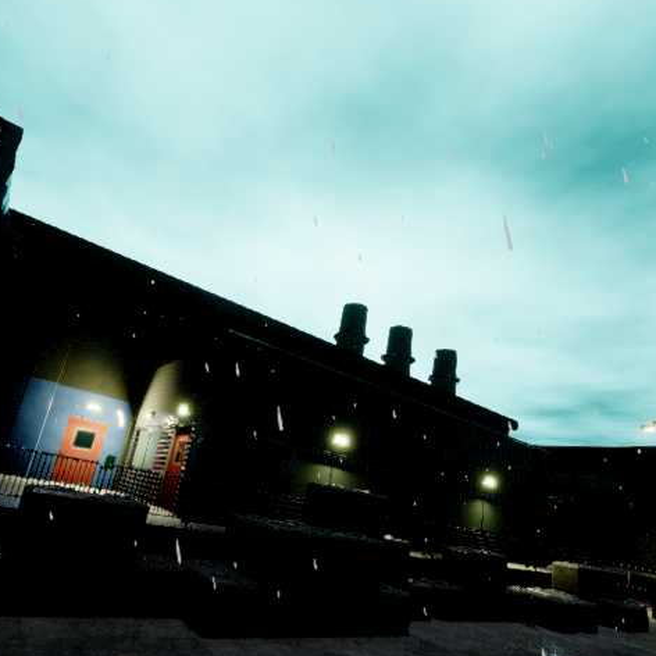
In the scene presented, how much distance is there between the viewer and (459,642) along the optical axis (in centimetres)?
965

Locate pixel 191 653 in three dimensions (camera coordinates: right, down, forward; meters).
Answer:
(-2.01, 4.82, 5.98)

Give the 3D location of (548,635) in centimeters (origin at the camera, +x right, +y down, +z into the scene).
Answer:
(610, 873, 1232)

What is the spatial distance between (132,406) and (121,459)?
2.17 m

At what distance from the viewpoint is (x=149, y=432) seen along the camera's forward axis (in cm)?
1601

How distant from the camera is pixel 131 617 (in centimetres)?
694

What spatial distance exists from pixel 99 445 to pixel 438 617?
13.4 m

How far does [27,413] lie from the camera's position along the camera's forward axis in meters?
15.1

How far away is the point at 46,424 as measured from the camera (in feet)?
51.0

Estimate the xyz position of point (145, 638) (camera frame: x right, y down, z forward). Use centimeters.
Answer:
(-279, 478, 618)

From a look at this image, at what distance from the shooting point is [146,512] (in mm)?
7494

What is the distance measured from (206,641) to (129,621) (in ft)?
4.42

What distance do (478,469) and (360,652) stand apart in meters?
11.9

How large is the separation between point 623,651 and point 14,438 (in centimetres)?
2004

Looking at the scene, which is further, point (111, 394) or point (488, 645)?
point (111, 394)

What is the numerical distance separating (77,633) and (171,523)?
342 centimetres

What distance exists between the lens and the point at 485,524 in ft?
59.0

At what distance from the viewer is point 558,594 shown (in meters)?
15.4

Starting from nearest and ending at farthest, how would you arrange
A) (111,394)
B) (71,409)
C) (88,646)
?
(88,646), (71,409), (111,394)

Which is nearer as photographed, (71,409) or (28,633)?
(28,633)

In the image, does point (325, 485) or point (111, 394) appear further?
point (111, 394)

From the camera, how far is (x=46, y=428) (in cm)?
1553

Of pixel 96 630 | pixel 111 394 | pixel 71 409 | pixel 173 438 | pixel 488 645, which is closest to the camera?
pixel 96 630
